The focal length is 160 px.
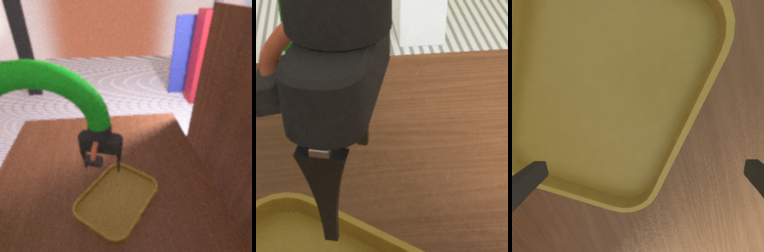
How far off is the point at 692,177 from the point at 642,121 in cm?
11.4

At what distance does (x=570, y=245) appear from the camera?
11.79 inches

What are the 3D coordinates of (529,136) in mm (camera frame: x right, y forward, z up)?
(-145, 231, -15)

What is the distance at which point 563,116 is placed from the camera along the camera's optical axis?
0.714ft

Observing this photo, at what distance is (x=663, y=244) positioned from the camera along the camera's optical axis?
28.3cm

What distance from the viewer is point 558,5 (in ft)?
0.583

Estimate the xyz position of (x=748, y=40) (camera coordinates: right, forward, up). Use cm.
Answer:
(12.4, 17.2, 9.7)

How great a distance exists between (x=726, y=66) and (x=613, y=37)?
13.5 cm

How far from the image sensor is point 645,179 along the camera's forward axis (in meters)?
0.239

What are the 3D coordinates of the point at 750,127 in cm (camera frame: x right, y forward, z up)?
(15.0, 20.3, -0.3)

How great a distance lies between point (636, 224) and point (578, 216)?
96 millimetres

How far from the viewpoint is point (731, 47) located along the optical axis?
6.93 inches

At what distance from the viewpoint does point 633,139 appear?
220 millimetres

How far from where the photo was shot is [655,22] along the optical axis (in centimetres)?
17.3

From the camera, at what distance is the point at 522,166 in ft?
0.789

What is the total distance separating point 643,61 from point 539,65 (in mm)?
122

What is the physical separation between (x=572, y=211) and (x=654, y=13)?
30.4 centimetres
